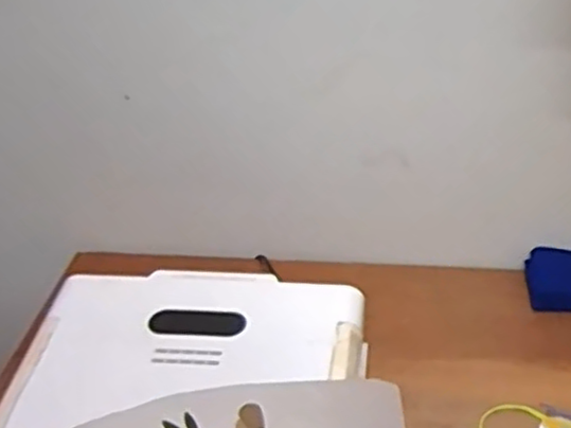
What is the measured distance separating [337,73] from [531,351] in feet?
1.748

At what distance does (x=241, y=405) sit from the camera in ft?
1.122

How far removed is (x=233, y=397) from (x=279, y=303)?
595 millimetres

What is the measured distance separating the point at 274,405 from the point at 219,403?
30 mm

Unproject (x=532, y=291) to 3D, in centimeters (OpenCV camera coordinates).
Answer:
(41.4, 13.0, 113.1)

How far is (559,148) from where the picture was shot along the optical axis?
3.673 ft

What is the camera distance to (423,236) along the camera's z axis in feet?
4.070

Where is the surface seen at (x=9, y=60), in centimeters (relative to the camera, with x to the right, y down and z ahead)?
(-44.4, -24.7, 126.7)

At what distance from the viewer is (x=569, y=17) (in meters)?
1.022

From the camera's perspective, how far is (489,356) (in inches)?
41.85

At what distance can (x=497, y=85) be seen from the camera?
110.5 cm

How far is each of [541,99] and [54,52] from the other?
798mm

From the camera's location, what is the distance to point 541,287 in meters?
1.129

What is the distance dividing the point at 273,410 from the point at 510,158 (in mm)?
917

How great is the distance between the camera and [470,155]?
116.3 cm

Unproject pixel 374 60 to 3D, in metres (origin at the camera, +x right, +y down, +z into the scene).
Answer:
(0.142, -0.235, 1.107)

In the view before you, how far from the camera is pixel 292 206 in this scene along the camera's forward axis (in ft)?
4.172
